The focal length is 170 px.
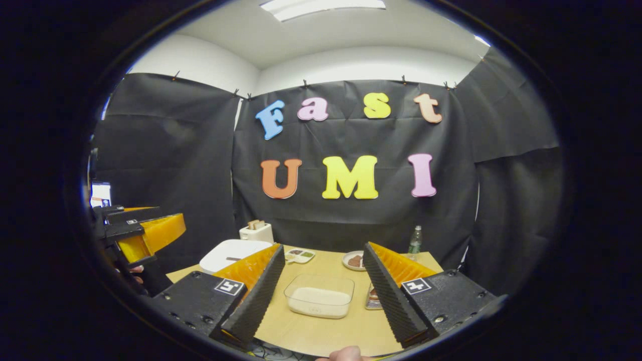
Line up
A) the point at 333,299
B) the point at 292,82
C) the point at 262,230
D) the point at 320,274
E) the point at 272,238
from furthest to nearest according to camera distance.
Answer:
the point at 292,82 → the point at 272,238 → the point at 262,230 → the point at 320,274 → the point at 333,299

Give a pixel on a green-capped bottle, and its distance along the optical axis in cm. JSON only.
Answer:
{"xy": [414, 241], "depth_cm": 62.8}

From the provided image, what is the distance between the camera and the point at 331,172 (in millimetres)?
1030

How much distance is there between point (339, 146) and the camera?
1038 millimetres

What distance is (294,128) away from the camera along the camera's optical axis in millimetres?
1075

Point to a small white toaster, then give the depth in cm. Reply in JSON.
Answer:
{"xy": [256, 232], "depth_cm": 78.4}

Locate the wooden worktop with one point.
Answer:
[321,328]

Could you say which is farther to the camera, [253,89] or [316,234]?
[253,89]

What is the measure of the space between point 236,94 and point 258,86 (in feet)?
1.534

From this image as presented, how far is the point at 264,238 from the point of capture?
0.843m

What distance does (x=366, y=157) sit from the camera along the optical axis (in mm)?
996

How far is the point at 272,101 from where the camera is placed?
3.601 feet

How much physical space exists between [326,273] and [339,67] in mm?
1929

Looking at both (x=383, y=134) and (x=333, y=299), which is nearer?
(x=333, y=299)

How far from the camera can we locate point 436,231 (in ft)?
2.579

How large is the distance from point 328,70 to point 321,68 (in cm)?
11.2

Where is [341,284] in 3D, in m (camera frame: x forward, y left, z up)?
(0.518, -0.079, -0.444)

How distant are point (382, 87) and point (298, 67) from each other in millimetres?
1045

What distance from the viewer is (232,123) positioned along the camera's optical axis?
42.61 inches

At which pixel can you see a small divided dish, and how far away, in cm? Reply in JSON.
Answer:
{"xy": [300, 255], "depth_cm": 78.4}

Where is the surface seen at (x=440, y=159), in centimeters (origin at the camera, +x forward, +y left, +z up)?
(83.2, -77.2, 18.1)
